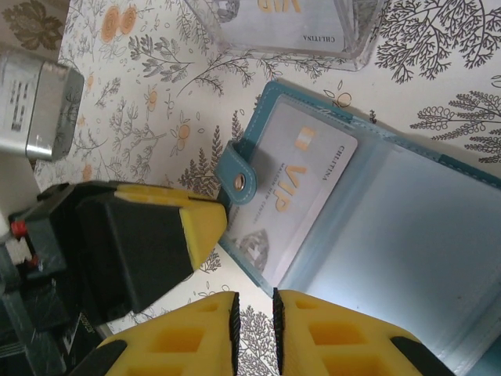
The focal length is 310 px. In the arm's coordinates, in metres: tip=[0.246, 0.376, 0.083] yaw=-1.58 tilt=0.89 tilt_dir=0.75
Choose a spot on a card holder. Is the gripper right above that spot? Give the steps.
Card holder: pixel (376, 211)
Where the gripper would land: (338, 281)
Error right in the picture ≈ 0.019 m
Error up in the picture ≈ 0.029 m
Picture right, in the arm's axes = (cos(yaw), sin(yaw)) = (cos(-1.58), sin(-1.58)) = (-0.009, -1.000)
Picture up, in the arm's axes = (-sin(yaw), cos(yaw)) = (1.000, -0.009)
Move = error right × picture right + error up × picture up = 0.019 × (-0.009, -1.000) + 0.029 × (1.000, -0.009) = (0.029, -0.019) m
Goal = tip + move = (0.246, 0.376) + (0.029, -0.019) = (0.275, 0.357) m
Distance to move = √(0.029² + (-0.019)²) = 0.035 m
Lined up (within 0.02 m)? 0.035 ≥ 0.02, so no
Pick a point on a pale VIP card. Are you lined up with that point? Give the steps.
Pale VIP card: pixel (301, 184)
Where the gripper would land: (338, 281)
Error right in the picture ≈ -0.017 m
Error up in the picture ≈ 0.046 m
Picture right, in the arm's axes = (cos(yaw), sin(yaw)) = (cos(-1.58), sin(-1.58)) = (-0.009, -1.000)
Picture up, in the arm's axes = (-sin(yaw), cos(yaw)) = (1.000, -0.009)
Move = error right × picture right + error up × picture up = -0.017 × (-0.009, -1.000) + 0.046 × (1.000, -0.009) = (0.046, 0.017) m
Goal = tip + move = (0.246, 0.376) + (0.046, 0.017) = (0.292, 0.393) m
Distance to move = √(0.046² + 0.017²) = 0.049 m
Lined up (within 0.02 m)? 0.049 ≥ 0.02, so no
